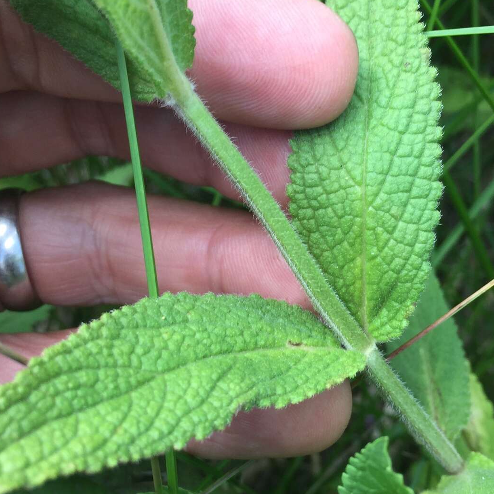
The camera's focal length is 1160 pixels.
(1) From where the camera stands, is the hairy plant stem at pixel (311, 272) or the silver ring at pixel (8, 251) closer?
Solution: I'd say the hairy plant stem.
(2) Which is closest to the camera between the surface at (478, 325) and the surface at (348, 72)?
Solution: The surface at (348, 72), by the look of it.
(3) Estimate the real-world distance between the silver ring at pixel (8, 251) and the hairy plant stem at pixel (311, 272). Report lengths in meters.
Solution: Best guess: 0.078 m.
(4) i need the depth for the surface at (327, 126)
Report lengths in meters.
Solution: Around 0.190 m.
(5) Need depth of the surface at (321, 185) from the camera. Report lengths in meters.
Solution: 0.185 m from the camera.
